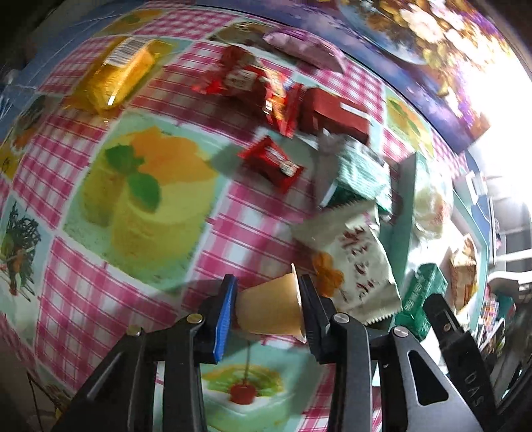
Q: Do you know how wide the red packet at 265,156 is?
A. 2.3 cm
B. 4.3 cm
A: A
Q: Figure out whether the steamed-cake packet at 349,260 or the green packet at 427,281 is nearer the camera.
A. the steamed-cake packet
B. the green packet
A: A
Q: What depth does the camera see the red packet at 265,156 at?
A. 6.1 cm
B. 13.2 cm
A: B
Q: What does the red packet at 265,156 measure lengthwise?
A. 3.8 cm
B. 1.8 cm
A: A
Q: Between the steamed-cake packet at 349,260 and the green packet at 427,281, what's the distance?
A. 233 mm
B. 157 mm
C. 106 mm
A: C
